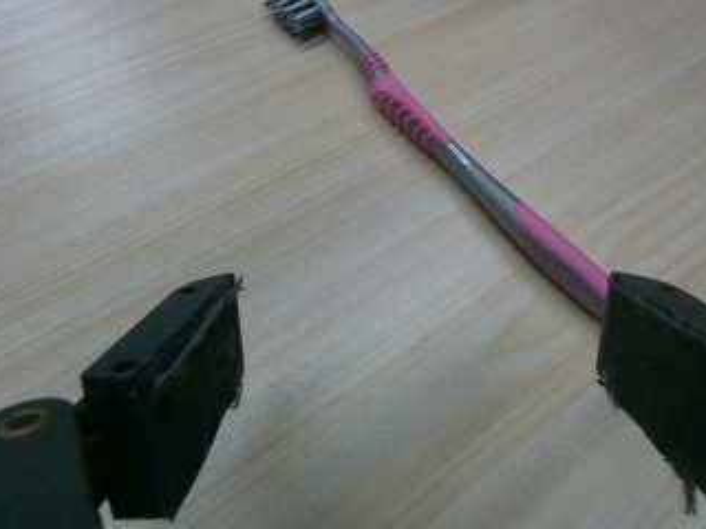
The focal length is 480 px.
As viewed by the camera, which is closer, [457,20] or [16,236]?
[16,236]

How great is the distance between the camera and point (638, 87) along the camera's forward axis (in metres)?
0.182

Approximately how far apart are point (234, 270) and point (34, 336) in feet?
0.167

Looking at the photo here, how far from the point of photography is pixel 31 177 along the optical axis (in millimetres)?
148

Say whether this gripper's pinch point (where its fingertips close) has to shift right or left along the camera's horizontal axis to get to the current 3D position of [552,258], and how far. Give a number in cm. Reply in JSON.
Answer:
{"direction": "right", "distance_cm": 4.1}

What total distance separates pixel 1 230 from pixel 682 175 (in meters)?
0.216

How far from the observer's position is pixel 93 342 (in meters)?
0.123

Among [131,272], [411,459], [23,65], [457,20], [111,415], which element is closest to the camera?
[111,415]

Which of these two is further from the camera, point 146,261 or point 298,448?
point 146,261

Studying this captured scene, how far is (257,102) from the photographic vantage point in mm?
170

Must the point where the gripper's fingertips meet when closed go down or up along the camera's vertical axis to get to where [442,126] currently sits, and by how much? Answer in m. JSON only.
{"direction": "up", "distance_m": 0.055}

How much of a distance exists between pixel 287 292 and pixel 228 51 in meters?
0.107

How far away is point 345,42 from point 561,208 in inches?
4.05

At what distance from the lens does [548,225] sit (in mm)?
141

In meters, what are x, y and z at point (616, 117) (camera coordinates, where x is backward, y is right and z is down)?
(-0.173, 0.099, -0.055)

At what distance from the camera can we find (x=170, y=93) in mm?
170

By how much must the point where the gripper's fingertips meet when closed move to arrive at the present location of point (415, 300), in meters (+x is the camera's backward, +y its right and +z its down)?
(-0.021, 0.000, 0.004)

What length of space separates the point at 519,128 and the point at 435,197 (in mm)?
47

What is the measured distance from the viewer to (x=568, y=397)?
122 millimetres

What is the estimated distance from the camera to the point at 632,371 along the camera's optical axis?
3.20 inches

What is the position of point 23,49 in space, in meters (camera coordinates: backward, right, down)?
(-0.178, -0.118, -0.078)

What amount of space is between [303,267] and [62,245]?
0.067 m

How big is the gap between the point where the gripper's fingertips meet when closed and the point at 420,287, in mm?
23

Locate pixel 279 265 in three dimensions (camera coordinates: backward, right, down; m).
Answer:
(-0.136, -0.021, 0.000)

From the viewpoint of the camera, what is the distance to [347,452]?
11.4 centimetres

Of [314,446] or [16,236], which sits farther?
[16,236]

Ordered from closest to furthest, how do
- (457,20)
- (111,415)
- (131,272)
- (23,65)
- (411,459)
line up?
(111,415), (411,459), (131,272), (23,65), (457,20)
